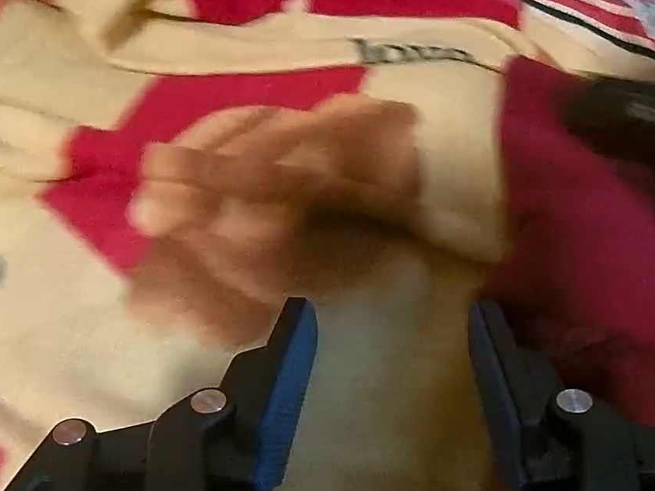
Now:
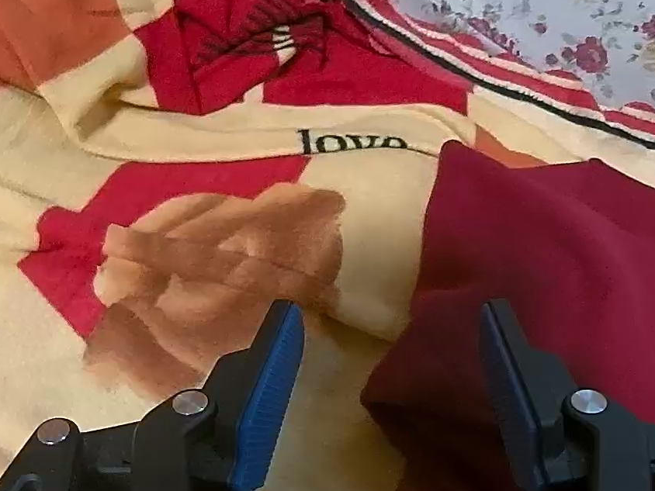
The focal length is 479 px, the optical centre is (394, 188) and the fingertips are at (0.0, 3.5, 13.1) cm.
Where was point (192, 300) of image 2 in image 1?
[253, 225]
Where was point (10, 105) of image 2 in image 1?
[23, 18]
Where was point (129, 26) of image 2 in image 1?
out of view
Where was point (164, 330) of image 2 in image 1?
[221, 261]
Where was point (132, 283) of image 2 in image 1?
[179, 209]
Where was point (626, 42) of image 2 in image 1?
out of view
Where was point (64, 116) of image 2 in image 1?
[87, 27]
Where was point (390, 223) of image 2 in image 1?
[466, 139]
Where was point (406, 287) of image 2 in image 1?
[492, 207]
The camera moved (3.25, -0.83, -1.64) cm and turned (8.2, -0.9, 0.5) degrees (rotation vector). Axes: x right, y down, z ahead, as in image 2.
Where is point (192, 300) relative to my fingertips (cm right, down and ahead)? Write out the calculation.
Same point in image 1: (253, 225)
Lens distortion: too large to triangulate
Depth ≈ 16.4 cm
Right of the camera ≈ -7.5 cm
Down from the camera ≈ 4.2 cm
Offset = (right, down, depth) - fingertips = (-7.5, 4.2, 16.4) - (0.0, 3.5, 13.1) = (-7.5, 0.7, 3.3) cm
If I closed now, would that point be between the fingertips? no
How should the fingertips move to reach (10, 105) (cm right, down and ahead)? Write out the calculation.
Same point in image 1: (23, 18)
Lens distortion: too large to triangulate
Depth ≈ 17.8 cm
Right of the camera ≈ -19.0 cm
Down from the camera ≈ -4.1 cm
Offset = (right, down, depth) - fingertips = (-19.0, -4.1, 17.8) - (0.0, 3.5, 13.1) = (-19.0, -7.6, 4.7) cm
If I closed now, would that point be between the fingertips? no
